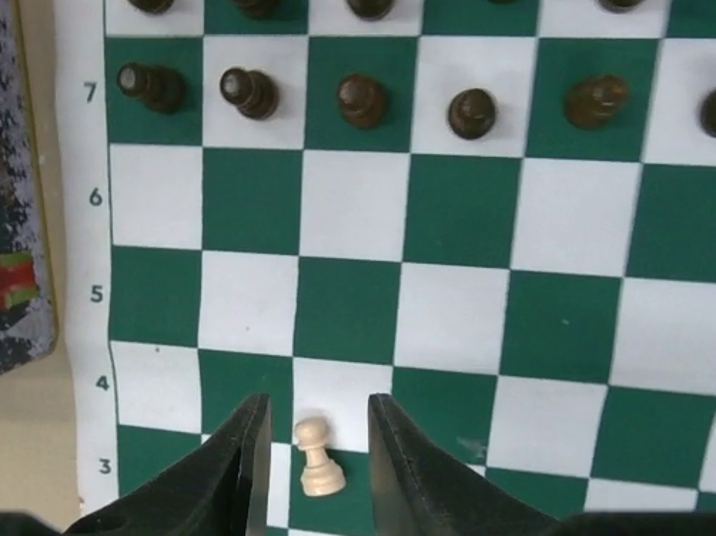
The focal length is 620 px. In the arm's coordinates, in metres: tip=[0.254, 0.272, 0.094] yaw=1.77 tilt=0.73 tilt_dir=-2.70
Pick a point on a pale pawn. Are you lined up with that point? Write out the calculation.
Pale pawn: at (324, 481)
Spot straight below the gripper: (367, 343)
Offset right in the picture ≈ -0.014 m
Offset up in the picture ≈ -0.051 m
Picture right, in the arm's axes = (cos(yaw), sin(yaw)) = (cos(1.77), sin(1.77)) = (-0.198, 0.980)
Picture up, in the arm's axes = (-sin(yaw), cos(yaw)) = (-0.980, -0.198)
Move = offset right × picture right + offset up × picture up = -0.014 × (-0.198, 0.980) + (-0.051) × (-0.980, -0.198) = (0.053, -0.004) m
Target = tip + move = (0.254, 0.272) + (0.053, -0.004) = (0.307, 0.268) m
Length of the move = √(0.053² + (-0.004)²) = 0.053 m
Lined up (within 0.02 m)? 0.053 ≥ 0.02, so no
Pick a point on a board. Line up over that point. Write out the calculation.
Board: at (618, 295)
Spot straight below the gripper: (367, 343)
Offset right in the picture ≈ 0.084 m
Offset up in the picture ≈ 0.019 m
Picture right, in the arm's axes = (cos(yaw), sin(yaw)) = (cos(1.77), sin(1.77)) = (-0.198, 0.980)
Picture up, in the arm's axes = (-sin(yaw), cos(yaw)) = (-0.980, -0.198)
Move = offset right × picture right + offset up × picture up = 0.084 × (-0.198, 0.980) + 0.019 × (-0.980, -0.198) = (-0.035, 0.079) m
Target = tip + move = (0.254, 0.272) + (-0.035, 0.079) = (0.219, 0.351) m
Length of the move = √((-0.035)² + 0.079²) = 0.086 m
Lined up already (within 0.02 m)? 0.086 ≥ 0.02, so no
